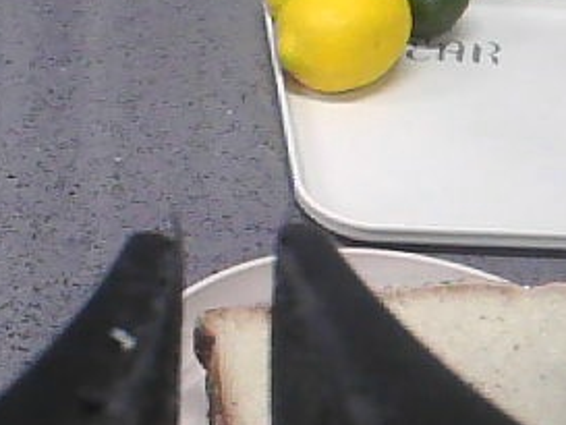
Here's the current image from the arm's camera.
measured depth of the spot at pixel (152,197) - 47 cm
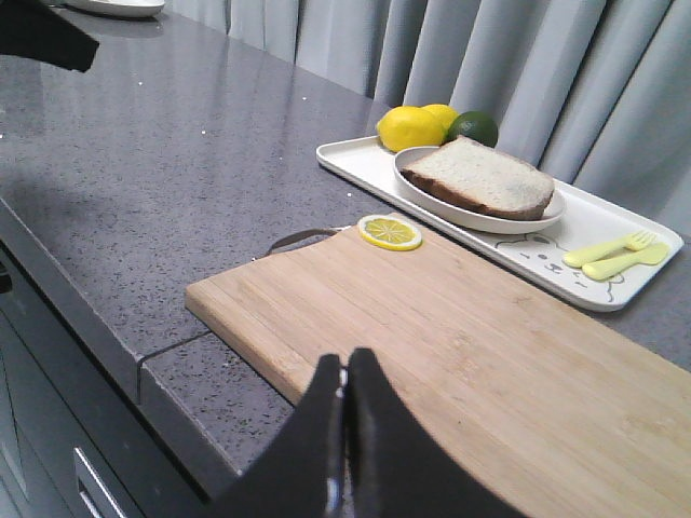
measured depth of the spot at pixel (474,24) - 84 cm
